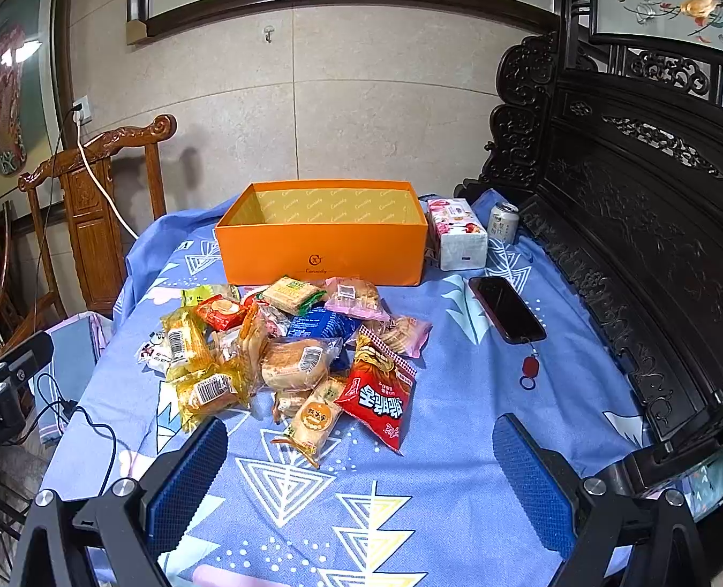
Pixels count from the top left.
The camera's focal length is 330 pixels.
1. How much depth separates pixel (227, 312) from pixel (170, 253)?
25.3 centimeters.
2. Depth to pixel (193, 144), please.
71.4 centimeters.
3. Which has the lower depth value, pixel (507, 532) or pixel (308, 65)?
Pixel (507, 532).
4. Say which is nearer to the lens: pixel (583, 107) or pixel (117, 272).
Pixel (583, 107).
